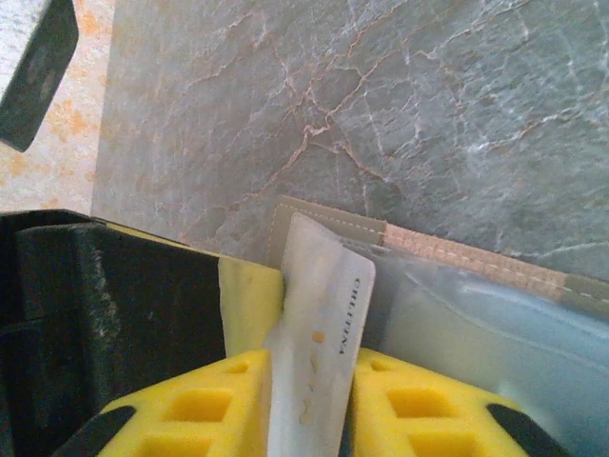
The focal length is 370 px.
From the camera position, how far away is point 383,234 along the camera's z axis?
0.107 m

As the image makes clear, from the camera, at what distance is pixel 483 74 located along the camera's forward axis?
0.088 meters

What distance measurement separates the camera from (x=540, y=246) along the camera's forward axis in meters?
0.075

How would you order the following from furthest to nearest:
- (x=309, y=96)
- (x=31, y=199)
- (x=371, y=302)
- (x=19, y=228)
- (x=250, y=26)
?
(x=31, y=199) → (x=250, y=26) → (x=309, y=96) → (x=371, y=302) → (x=19, y=228)

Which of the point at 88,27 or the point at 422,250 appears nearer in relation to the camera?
the point at 422,250

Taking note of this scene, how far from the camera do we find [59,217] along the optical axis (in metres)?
0.117

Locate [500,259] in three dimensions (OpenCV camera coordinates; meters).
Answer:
(0.042, 0.007, 0.082)

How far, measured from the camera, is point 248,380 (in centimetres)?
7.3

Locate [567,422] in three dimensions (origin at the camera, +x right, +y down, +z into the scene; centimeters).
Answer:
(4.7, 3.6, 6.7)

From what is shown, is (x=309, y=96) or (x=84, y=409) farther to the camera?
(x=309, y=96)

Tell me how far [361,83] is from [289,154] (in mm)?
41

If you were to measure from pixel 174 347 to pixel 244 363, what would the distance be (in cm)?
2.3

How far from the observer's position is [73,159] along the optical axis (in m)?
0.537

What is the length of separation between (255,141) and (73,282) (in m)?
0.103

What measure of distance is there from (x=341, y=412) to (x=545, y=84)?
0.083 meters

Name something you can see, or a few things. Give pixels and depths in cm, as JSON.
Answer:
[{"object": "pale card", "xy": [322, 305], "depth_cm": 9.9}]

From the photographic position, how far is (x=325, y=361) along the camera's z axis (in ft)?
0.301

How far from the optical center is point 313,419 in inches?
3.60
